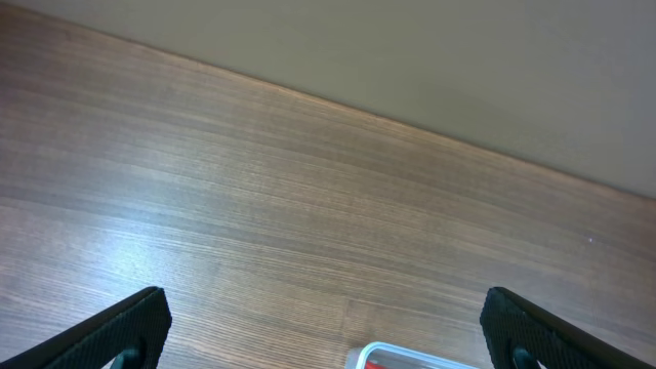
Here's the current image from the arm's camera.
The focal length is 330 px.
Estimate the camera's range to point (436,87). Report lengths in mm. Estimated at 466 millimeters.
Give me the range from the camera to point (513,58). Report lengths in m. 0.395 meters.
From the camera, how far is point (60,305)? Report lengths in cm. It's 36.3 centimeters away.
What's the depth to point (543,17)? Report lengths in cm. It's about 34.3 centimeters away.
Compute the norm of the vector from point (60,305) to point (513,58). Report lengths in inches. Best guess: 23.2 inches.
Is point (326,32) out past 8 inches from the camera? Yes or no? yes
